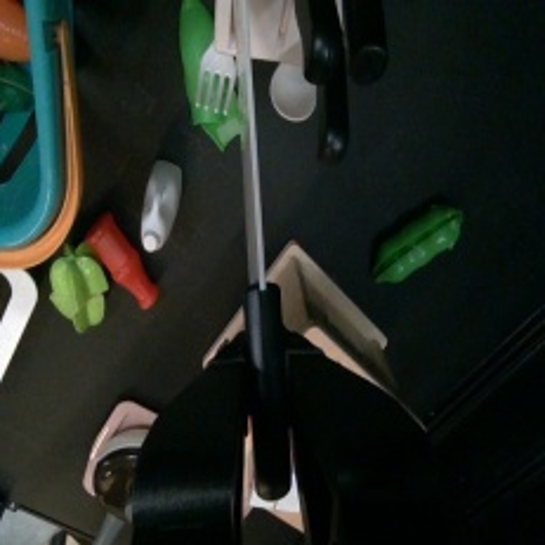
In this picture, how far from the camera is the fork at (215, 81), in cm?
approximately 28.4 centimeters
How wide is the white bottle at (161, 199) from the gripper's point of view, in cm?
approximately 2.6 centimeters
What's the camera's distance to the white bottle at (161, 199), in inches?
approximately 11.4 inches
